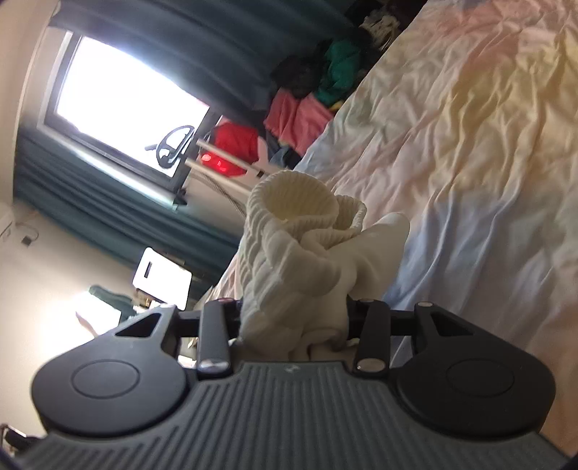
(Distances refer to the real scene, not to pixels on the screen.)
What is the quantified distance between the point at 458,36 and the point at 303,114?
918mm

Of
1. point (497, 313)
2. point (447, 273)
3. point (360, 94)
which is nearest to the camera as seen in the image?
point (497, 313)

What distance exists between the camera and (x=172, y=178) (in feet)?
6.020

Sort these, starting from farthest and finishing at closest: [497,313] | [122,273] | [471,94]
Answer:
[122,273] > [471,94] > [497,313]

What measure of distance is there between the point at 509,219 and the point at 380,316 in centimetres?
25.2

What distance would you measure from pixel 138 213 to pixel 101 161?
1.675 feet

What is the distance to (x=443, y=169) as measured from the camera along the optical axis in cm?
33.7

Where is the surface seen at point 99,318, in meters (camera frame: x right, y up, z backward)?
(-1.388, -0.660, -1.452)

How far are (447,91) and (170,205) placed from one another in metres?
1.860

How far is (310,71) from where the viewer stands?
3.687 feet

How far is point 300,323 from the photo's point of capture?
89 mm

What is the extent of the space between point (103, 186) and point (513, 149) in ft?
7.071

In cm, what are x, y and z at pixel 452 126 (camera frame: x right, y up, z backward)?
(24.3, 15.3, -34.5)

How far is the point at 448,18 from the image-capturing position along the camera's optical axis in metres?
0.409

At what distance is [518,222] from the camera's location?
0.704 feet

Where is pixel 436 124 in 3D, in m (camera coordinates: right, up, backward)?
(0.233, 0.165, -0.377)

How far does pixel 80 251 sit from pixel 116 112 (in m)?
1.183

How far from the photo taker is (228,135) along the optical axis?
128.6cm

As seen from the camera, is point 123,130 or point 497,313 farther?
point 123,130

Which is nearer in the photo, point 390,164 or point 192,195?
point 390,164

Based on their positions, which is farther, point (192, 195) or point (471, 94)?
point (192, 195)

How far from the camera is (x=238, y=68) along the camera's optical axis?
1.344 meters

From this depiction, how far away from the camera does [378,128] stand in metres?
0.504
